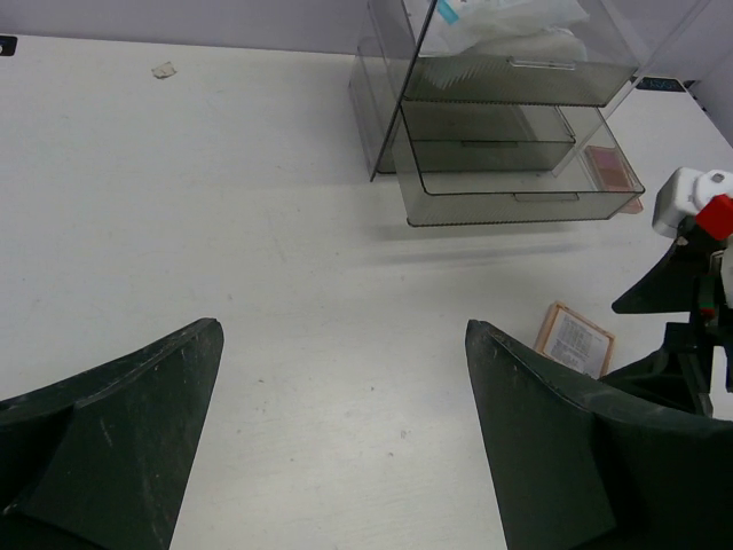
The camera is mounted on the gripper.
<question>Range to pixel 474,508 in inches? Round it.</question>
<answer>14 in.</answer>
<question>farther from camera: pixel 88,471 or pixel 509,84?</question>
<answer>Pixel 509,84.</answer>
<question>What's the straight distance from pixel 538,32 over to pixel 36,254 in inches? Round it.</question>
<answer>20 in.</answer>
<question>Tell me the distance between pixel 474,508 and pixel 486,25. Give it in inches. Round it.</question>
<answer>16 in.</answer>
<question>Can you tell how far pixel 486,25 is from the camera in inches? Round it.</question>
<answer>15 in.</answer>
